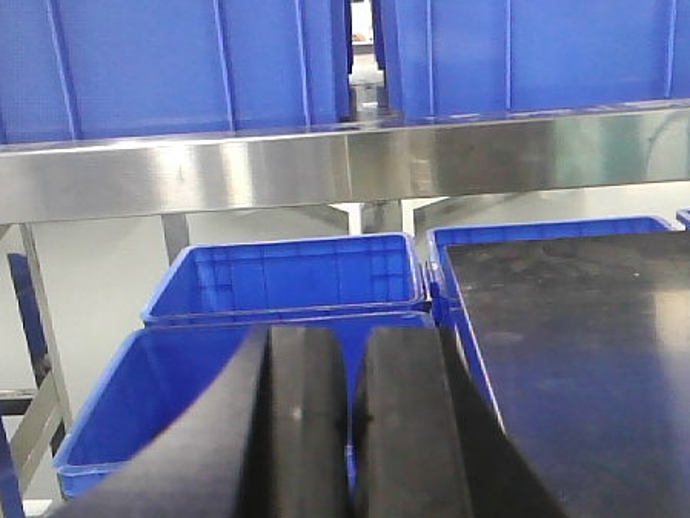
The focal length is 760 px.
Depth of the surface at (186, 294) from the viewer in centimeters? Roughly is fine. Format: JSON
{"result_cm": 128}

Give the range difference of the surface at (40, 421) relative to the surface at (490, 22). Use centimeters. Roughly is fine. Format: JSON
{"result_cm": 71}

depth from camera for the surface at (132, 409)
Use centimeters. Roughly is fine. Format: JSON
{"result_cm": 98}

